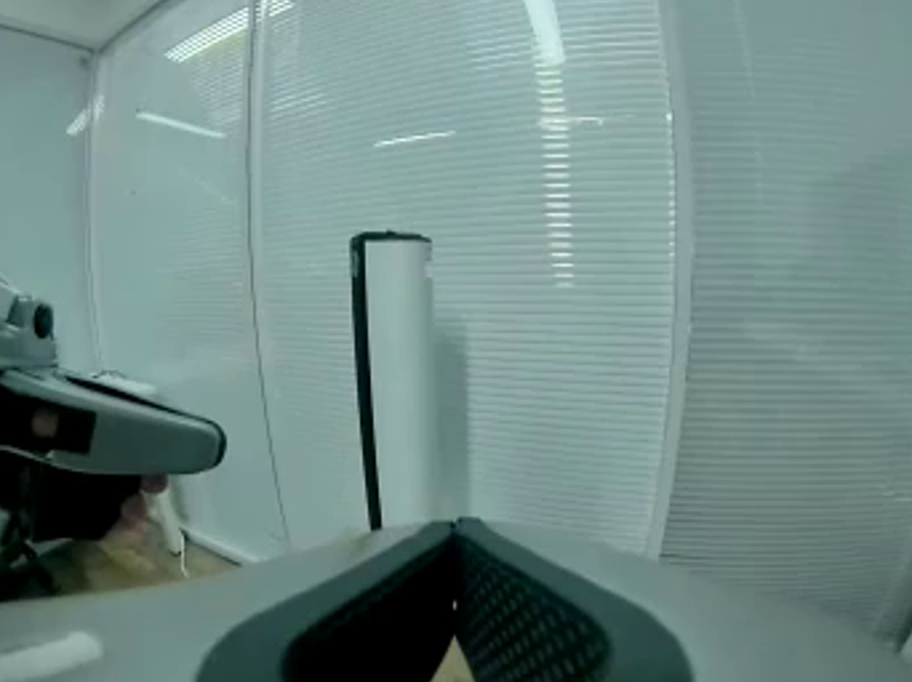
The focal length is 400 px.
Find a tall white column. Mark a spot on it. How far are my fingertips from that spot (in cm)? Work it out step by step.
Where the fingertips would meet: pixel (430, 513), depth ≈ 10.7 cm
Tall white column: pixel (396, 376), depth ≈ 72.0 cm
Ahead = object depth - fingertip depth = 72.0 - 10.7 = 61.3 cm
Right of the fingertips ≈ -10.1 cm
Down from the fingertips ≈ 4.4 cm
Straight-line distance = sqrt(ahead^2 + right^2 + down^2) = sqrt(61.3^2 + (-10.1)^2 + 4.4^2) = 62.3 cm
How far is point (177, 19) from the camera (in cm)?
116.6
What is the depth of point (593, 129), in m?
0.815
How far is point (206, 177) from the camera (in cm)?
118.4
